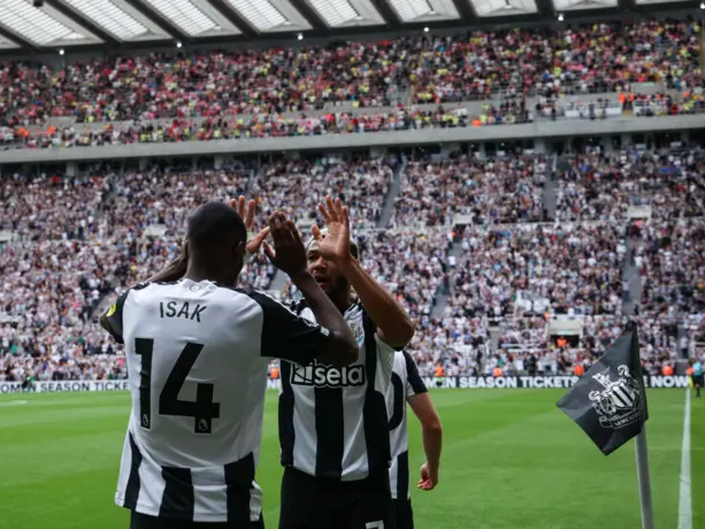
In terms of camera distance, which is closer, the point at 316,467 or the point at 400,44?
the point at 316,467

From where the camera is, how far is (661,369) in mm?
38367

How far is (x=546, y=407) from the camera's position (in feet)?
89.7

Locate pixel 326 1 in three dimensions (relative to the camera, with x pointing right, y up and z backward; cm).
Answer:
(-150, 1488, -5340)

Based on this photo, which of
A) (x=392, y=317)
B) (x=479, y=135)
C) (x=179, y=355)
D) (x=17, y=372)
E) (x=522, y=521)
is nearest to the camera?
(x=179, y=355)

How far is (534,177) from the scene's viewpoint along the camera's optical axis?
50.5 meters

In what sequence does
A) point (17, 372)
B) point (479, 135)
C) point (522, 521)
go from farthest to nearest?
point (479, 135)
point (17, 372)
point (522, 521)

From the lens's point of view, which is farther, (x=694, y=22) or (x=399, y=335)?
(x=694, y=22)

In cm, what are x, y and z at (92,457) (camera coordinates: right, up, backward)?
(-451, -334, -1635)

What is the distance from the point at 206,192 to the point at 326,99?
9321 millimetres

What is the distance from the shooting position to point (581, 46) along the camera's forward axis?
5477 cm

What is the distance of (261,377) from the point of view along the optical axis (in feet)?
12.8

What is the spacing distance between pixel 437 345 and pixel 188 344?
38.0 meters

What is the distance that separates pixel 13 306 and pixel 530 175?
27.9 m

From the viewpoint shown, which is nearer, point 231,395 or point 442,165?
point 231,395

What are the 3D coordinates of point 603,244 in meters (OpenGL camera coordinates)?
(11.90, 0.96, -44.80)

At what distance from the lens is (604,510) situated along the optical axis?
433 inches

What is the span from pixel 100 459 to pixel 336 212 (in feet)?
42.5

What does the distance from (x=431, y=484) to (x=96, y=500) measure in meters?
7.11

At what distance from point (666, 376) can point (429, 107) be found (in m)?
23.4

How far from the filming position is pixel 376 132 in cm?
5341

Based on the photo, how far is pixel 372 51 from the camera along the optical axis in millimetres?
58784

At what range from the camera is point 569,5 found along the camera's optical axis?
5452 centimetres
